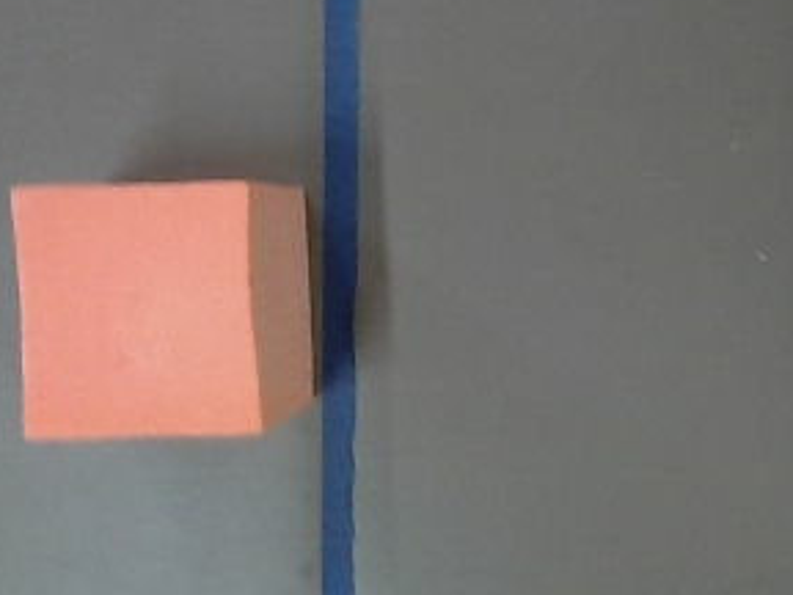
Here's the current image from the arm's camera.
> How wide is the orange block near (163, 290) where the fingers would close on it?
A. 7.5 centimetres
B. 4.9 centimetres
A
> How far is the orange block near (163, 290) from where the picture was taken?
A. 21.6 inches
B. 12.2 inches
B
